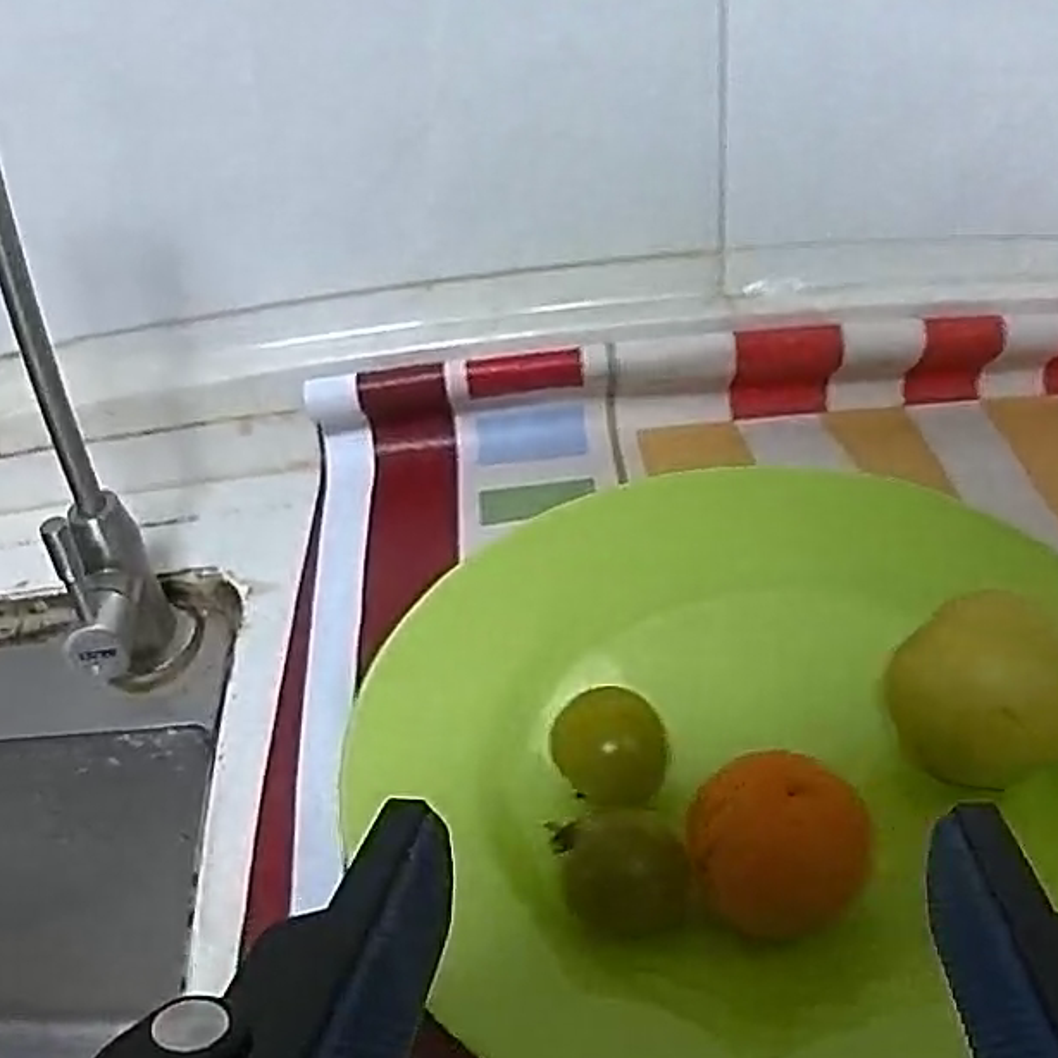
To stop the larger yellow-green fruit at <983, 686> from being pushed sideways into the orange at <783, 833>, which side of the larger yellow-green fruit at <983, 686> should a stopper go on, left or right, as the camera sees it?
left
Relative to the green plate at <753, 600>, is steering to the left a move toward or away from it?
away from
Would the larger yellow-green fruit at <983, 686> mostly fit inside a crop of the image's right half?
yes
